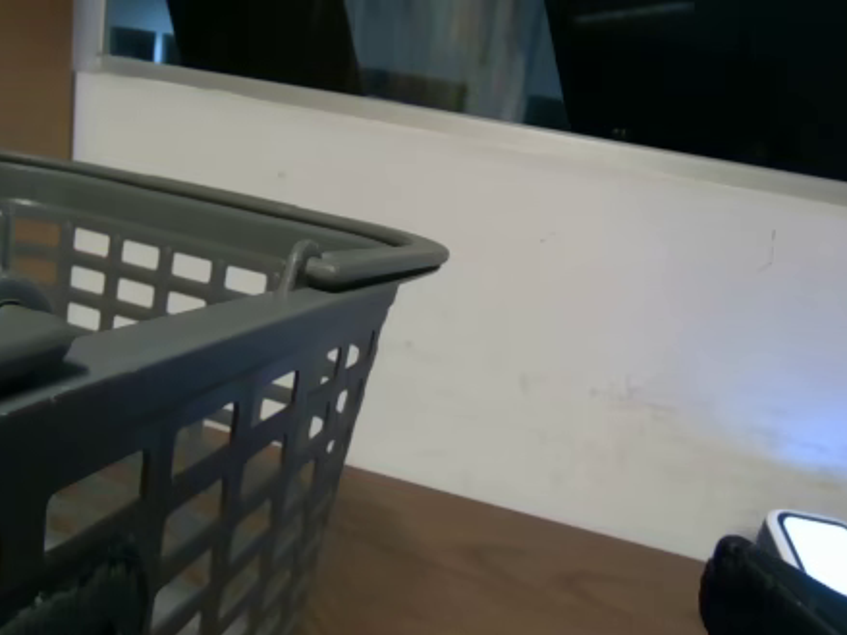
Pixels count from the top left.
Am I supposed to move up or down in my camera frame to point at the basket near (16, 437)? Shift up.
Is the basket near (16, 437) positioned to the left or right of the gripper in this frame? Left.
